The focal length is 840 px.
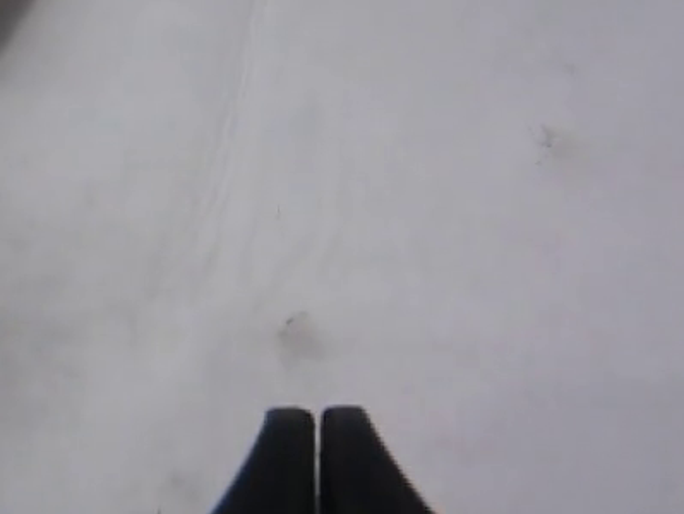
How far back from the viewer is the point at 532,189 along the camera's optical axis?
33.7 centimetres

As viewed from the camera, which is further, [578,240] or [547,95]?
[547,95]

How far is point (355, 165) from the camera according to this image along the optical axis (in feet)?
1.13

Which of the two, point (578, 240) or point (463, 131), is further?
point (463, 131)

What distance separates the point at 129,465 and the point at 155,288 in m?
0.07

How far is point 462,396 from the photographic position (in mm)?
266

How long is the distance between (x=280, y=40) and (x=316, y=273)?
6.25 inches

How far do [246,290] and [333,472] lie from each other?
20.1 centimetres

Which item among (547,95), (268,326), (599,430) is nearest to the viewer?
(599,430)

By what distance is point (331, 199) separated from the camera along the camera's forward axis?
0.33m

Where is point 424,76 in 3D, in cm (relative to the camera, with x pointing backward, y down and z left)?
(-39.2, -8.5, -3.8)

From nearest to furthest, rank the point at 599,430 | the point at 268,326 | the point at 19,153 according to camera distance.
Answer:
the point at 599,430 → the point at 268,326 → the point at 19,153

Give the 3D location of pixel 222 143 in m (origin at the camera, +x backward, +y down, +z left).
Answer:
(-0.353, -0.048, 0.051)

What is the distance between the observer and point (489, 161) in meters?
0.35

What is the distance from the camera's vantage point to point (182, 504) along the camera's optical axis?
0.24 metres

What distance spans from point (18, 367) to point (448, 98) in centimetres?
21.7

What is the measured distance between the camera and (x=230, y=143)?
353 mm

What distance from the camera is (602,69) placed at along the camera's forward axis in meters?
0.40

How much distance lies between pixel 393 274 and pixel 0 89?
0.673 ft

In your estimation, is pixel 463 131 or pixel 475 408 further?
pixel 463 131

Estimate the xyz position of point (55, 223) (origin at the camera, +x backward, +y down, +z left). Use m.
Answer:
(-0.315, -0.013, 0.108)

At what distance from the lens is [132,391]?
264 millimetres
